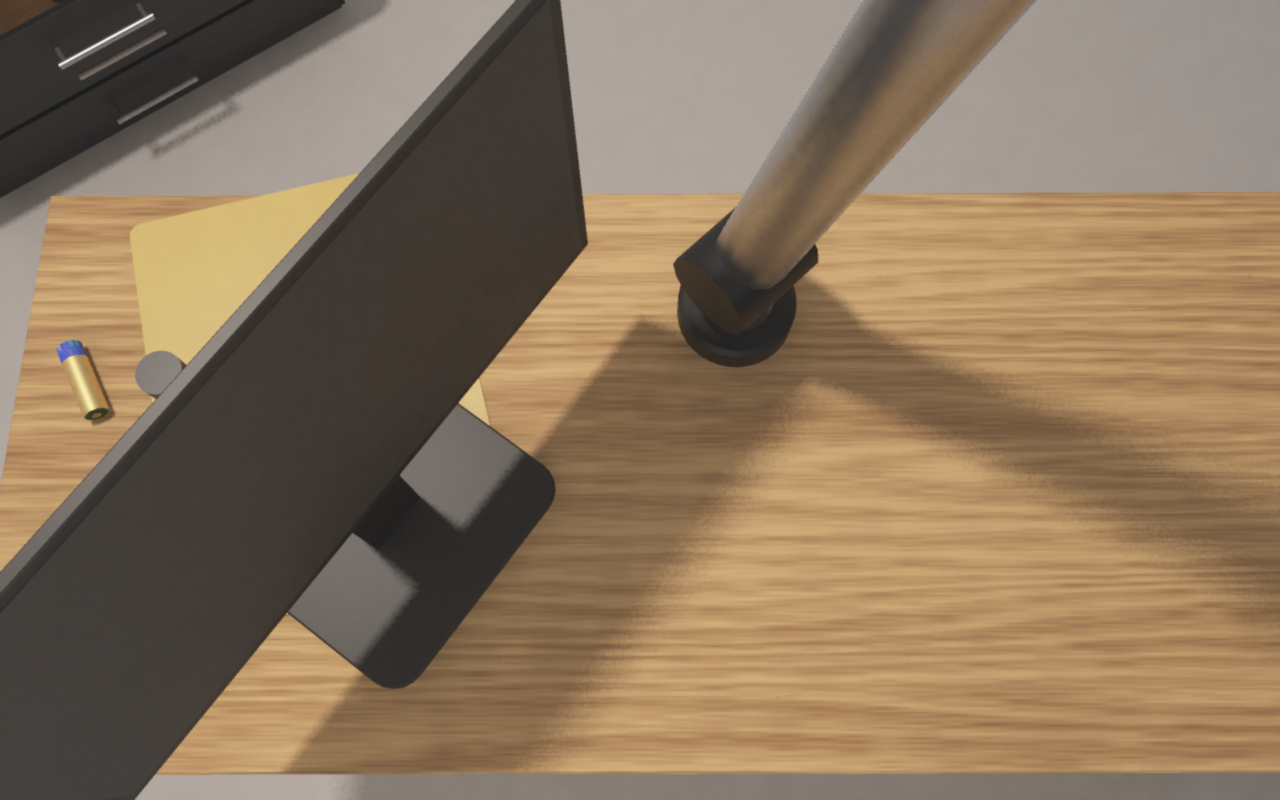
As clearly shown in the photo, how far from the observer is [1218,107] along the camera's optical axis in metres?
2.001

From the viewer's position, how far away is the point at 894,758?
33.38 inches

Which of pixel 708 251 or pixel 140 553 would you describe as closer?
pixel 140 553

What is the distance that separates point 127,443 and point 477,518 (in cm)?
43.8

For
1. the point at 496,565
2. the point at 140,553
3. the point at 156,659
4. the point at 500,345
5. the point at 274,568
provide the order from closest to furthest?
the point at 140,553
the point at 156,659
the point at 274,568
the point at 500,345
the point at 496,565

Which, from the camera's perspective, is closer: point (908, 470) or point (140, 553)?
point (140, 553)

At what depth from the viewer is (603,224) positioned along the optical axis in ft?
3.226

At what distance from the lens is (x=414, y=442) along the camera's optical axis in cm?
77.3

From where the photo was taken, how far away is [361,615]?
870 millimetres

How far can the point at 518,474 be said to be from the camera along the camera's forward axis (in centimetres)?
90.3

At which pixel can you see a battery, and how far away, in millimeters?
[82,380], 919 millimeters

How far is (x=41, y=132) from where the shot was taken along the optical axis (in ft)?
6.151

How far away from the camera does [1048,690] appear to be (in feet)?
2.830

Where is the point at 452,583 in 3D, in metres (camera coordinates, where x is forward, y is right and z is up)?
(0.877, -0.153, -0.149)

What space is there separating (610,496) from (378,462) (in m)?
0.236

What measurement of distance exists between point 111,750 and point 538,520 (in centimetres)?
35.9

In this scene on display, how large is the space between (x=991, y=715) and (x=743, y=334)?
36.6 centimetres

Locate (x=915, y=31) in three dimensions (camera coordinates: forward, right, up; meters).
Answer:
(0.446, 0.114, 0.153)
